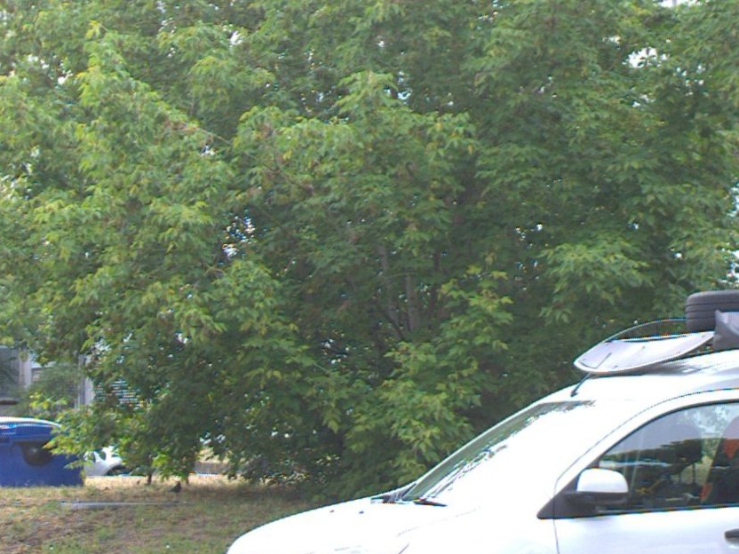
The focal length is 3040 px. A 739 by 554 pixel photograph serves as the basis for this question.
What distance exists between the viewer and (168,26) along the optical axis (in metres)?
26.4

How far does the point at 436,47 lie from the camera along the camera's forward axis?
23.7 metres

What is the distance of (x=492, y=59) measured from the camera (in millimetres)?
25816

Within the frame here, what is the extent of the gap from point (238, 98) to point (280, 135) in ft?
3.73

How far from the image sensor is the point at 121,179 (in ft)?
78.2

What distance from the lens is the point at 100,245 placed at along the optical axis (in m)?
25.4

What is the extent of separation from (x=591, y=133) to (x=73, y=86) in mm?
6376

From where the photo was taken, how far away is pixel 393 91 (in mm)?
22981

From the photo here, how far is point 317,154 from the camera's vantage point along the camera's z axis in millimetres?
23026

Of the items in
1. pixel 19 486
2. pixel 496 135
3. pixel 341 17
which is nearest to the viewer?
pixel 496 135

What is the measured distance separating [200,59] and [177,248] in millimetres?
2312

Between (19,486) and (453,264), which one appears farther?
(19,486)

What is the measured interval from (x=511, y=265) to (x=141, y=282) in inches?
117

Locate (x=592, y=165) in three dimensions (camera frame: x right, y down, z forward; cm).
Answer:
(174, -87, 2394)

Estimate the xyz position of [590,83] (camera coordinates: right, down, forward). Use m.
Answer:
(1.69, -1.47, 23.46)

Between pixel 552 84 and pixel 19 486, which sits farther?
pixel 19 486

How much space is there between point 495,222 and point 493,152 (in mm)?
1626

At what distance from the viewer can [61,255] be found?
83.9ft

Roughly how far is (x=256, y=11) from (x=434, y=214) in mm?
3078

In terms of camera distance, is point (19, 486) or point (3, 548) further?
point (19, 486)

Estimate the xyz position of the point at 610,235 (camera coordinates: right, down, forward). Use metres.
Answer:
(1.93, -0.32, 24.44)

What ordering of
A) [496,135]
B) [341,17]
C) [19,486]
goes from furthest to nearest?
[19,486] → [341,17] → [496,135]

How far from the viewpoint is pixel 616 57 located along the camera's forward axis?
26.1 m
